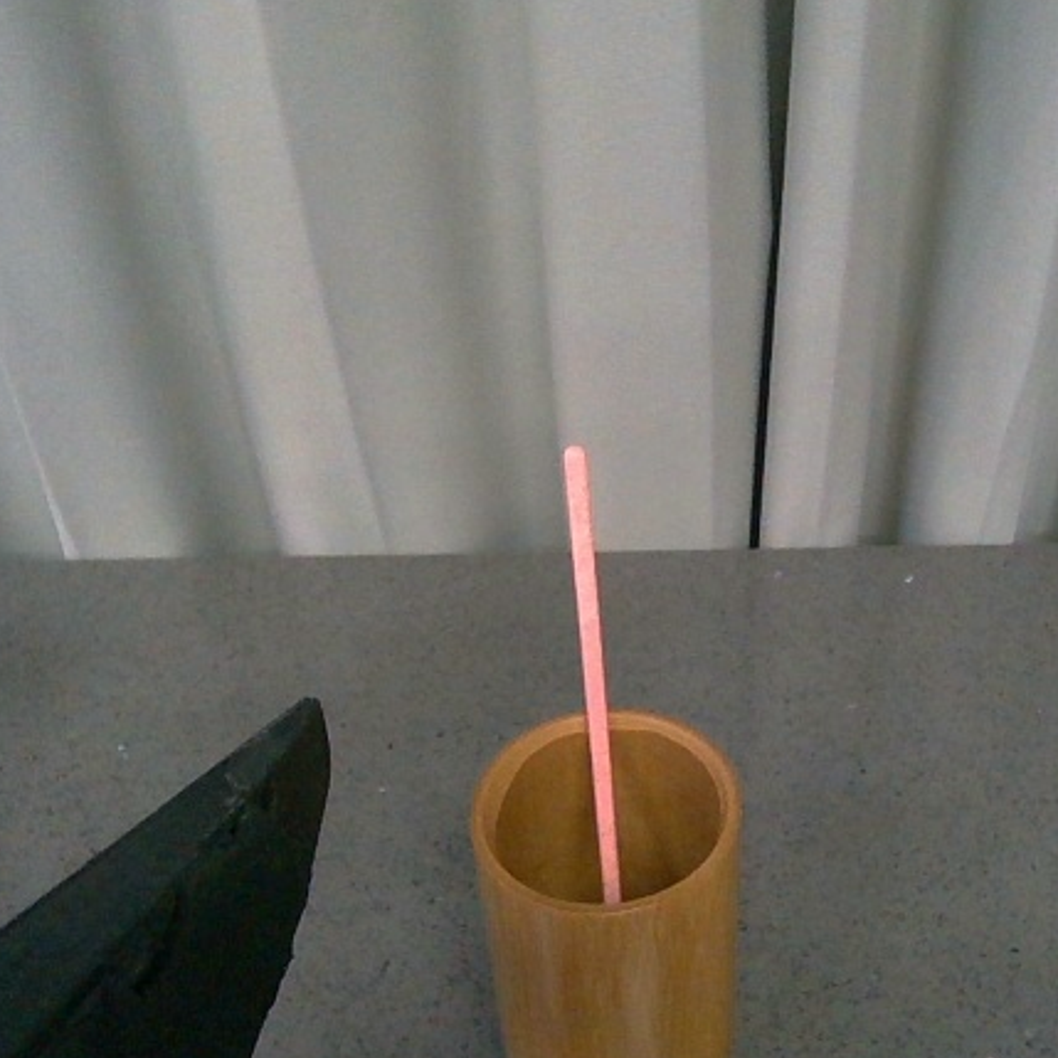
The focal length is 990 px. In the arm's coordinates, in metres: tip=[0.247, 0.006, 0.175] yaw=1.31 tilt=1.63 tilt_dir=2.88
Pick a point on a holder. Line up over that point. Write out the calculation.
Holder: pixel (600, 967)
Spot straight below the gripper: below the image
Error right in the image ≈ -0.023 m
Error up in the image ≈ 0.102 m
Image right, in the arm's axes = (cos(yaw), sin(yaw)) = (cos(1.31), sin(1.31)) = (0.258, 0.966)
Image up, in the arm's axes = (-sin(yaw), cos(yaw)) = (-0.966, 0.258)
Move = error right × image right + error up × image up = -0.023 × (0.258, 0.966) + 0.102 × (-0.966, 0.258) = (-0.104, 0.004) m
New position = tip + move = (0.247, 0.006) + (-0.104, 0.004) = (0.143, 0.010) m
Distance to move = √((-0.104)² + 0.004²) = 0.104 m
Already lined up (within 0.02 m)? 0.104 ≥ 0.02, so no
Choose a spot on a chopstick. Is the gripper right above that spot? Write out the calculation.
Chopstick: pixel (590, 672)
Spot straight below the gripper: below the image
Error right in the image ≈ -0.026 m
Error up in the image ≈ 0.174 m
Image right, in the arm's axes = (cos(yaw), sin(yaw)) = (cos(1.31), sin(1.31)) = (0.258, 0.966)
Image up, in the arm's axes = (-sin(yaw), cos(yaw)) = (-0.966, 0.258)
Move = error right × image right + error up × image up = -0.026 × (0.258, 0.966) + 0.174 × (-0.966, 0.258) = (-0.175, 0.020) m
New position = tip + move = (0.247, 0.006) + (-0.175, 0.020) = (0.072, 0.026) m
Distance to move = √((-0.175)² + 0.020²) = 0.176 m
Lined up (within 0.02 m)? 0.176 ≥ 0.02, so no
